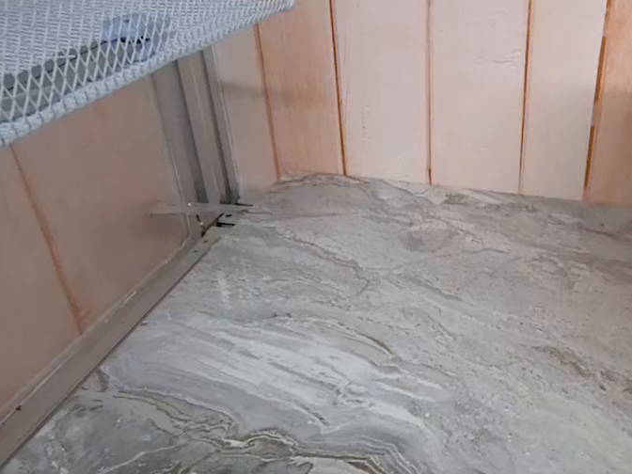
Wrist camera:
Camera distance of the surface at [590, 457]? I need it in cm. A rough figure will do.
roughly 25 centimeters
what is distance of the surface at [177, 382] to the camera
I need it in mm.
roughly 335 millimeters
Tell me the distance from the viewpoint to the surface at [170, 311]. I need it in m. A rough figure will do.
roughly 0.39 meters
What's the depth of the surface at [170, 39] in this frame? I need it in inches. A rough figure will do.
roughly 12 inches
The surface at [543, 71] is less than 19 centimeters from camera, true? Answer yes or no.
no
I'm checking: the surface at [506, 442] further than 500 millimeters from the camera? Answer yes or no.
no
